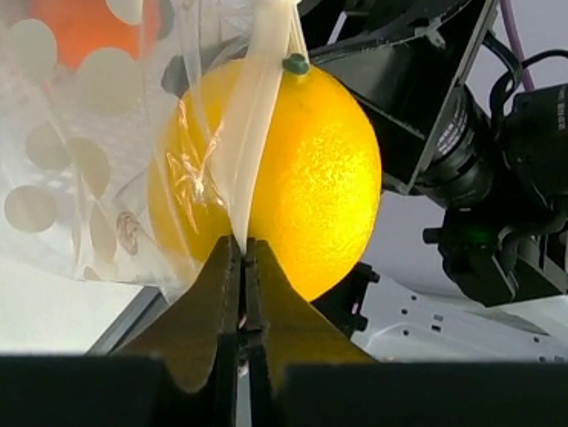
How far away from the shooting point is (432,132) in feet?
0.779

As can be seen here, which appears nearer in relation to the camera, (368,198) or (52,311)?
(368,198)

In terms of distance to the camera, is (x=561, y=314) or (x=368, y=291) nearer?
(x=561, y=314)

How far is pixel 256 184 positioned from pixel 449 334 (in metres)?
0.414

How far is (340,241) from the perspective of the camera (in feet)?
0.522

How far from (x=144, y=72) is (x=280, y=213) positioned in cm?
5.7

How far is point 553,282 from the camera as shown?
0.369 meters

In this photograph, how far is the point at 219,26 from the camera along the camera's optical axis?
0.160 meters

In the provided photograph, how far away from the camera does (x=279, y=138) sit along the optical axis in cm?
15.0

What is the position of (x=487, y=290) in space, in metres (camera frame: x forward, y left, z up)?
(0.374, -0.124, -0.046)

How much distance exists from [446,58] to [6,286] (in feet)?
0.968

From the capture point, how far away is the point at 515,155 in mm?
309

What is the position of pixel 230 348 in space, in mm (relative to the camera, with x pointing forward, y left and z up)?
(81, 7, -18)

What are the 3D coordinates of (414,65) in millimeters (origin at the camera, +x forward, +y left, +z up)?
(240, -52, 60)

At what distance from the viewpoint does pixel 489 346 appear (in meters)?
0.514

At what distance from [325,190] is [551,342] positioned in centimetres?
43.0

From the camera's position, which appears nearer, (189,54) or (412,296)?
(189,54)

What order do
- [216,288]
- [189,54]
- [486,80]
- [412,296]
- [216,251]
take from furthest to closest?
1. [486,80]
2. [412,296]
3. [189,54]
4. [216,251]
5. [216,288]

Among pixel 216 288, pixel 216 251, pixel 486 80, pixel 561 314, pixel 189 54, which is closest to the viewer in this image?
pixel 216 288

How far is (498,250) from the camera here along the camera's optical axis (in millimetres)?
353

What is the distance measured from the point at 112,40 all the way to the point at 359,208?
0.279 ft

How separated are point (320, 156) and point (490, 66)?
581mm

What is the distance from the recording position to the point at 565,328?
0.411m
